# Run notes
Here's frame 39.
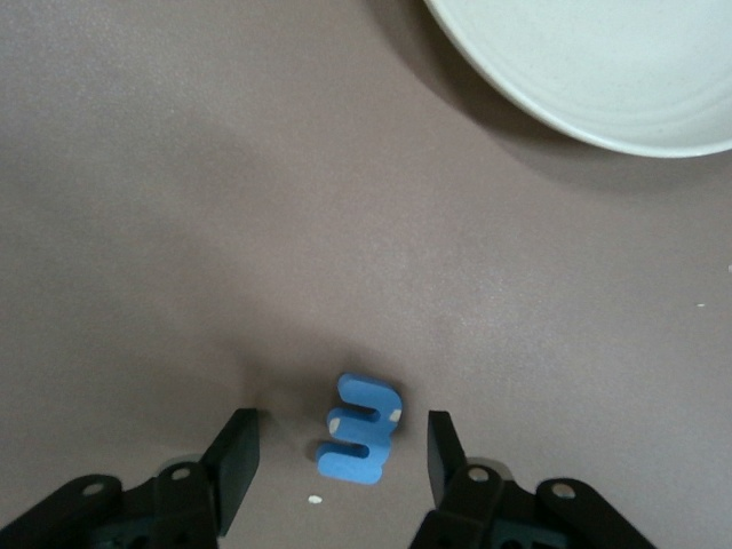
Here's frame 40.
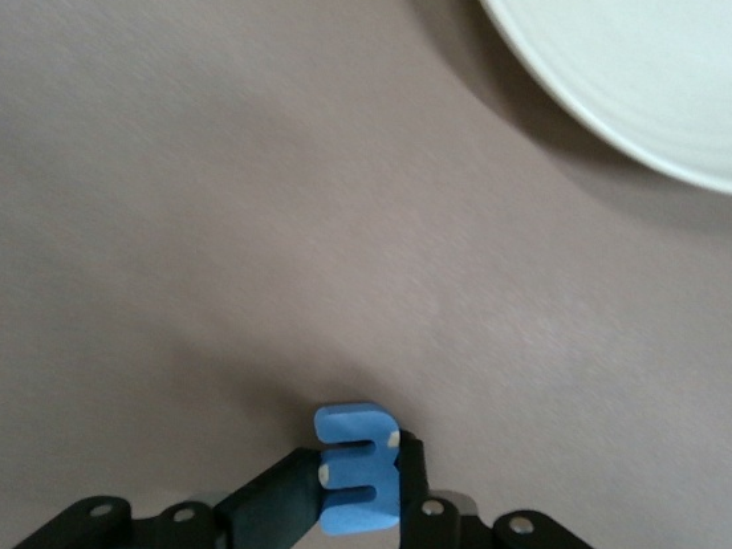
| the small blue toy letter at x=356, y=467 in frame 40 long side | 1.4 inches |
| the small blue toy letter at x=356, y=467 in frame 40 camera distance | 5.7 inches |
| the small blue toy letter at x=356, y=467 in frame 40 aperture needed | 0.9 inches |
